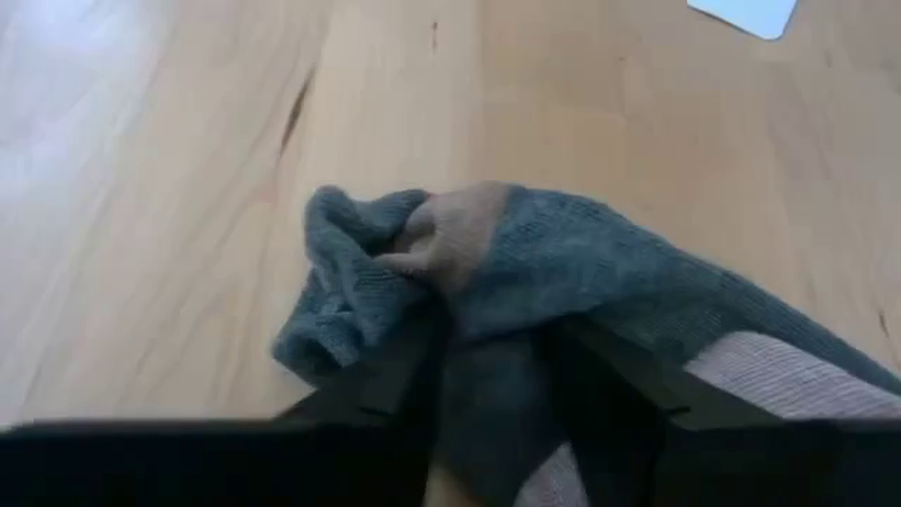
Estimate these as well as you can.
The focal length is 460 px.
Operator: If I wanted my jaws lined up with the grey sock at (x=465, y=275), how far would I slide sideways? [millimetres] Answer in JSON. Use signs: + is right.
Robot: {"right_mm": -7}
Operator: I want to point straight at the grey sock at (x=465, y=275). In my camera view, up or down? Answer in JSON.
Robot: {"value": "up"}
